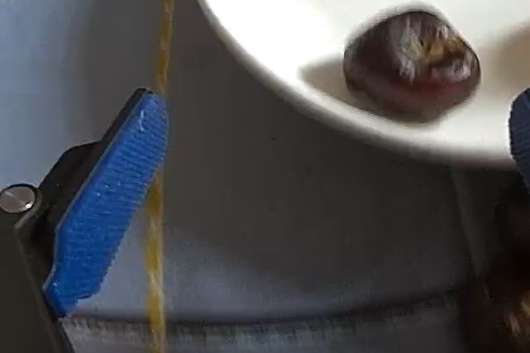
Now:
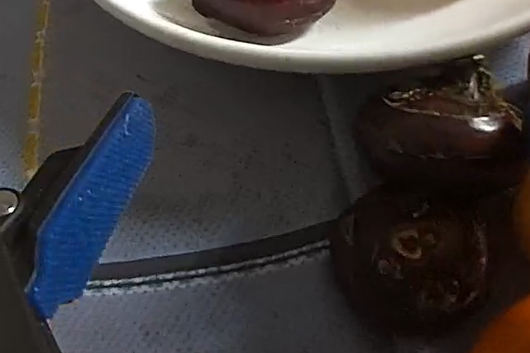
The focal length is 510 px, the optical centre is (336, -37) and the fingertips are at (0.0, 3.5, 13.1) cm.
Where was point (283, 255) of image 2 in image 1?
[414, 315]
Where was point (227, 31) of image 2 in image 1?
[375, 110]
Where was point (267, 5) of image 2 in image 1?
[424, 95]
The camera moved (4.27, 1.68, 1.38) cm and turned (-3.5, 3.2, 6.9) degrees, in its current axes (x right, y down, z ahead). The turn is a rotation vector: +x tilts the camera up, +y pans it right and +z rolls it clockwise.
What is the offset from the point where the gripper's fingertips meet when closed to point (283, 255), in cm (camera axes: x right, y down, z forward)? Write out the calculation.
Same point in image 1: (414, 315)
Lens distortion: too large to triangulate
Estimated depth ~ 12.2 cm
Right of the camera ~ -1.5 cm
Down from the camera ~ 7.9 cm
Offset = (right, down, depth) - fingertips = (-1.5, 7.9, 12.2) - (0.0, 3.5, 13.1) = (-1.5, 4.4, -0.9) cm
Would the fingertips close on that exact spot? no
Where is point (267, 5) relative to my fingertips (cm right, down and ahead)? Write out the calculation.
Same point in image 1: (424, 95)
Lens distortion: small
Without the rotation = (424, 95) rotated by (3.5, -3.2, -6.9) degrees = (407, 52)
Disparity in x = 407 - 267 = 140 px
Pixels from centre = 407 - 336 = 71 px
Depth = (focal length * move right - pixels from centre * move ahead) / disparity = (510 * 4.27 - 71 * 1.38) / 140 = (2177.7 - 97.98) / 140 = 2079.72 / 140 = 14.9 cm
Right of the camera = (x - centre x) * depth / focal length = (267 - 336) * 14.9 / 510 = -2.0 cm
Down from the camera = (y - centre y) * depth / focal length = (5 - (-37)) * 14.9 / 510 = 1.2 cm
Offset = (right, down, depth) - fingertips = (-2.0, 1.2, 14.9) - (0.0, 3.5, 13.1) = (-2.0, -2.3, 1.8) cm
Would the fingertips close on that exact spot? no
